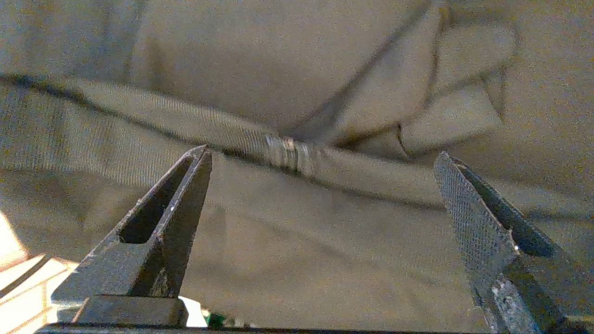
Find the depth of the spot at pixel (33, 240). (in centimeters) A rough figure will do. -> 25 cm
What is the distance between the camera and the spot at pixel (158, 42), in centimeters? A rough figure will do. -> 21 cm
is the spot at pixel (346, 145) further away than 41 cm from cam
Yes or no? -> No
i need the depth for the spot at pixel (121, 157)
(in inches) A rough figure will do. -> 9 in
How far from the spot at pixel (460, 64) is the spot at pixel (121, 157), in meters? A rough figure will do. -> 0.23 m
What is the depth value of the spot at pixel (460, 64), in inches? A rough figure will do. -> 6 in
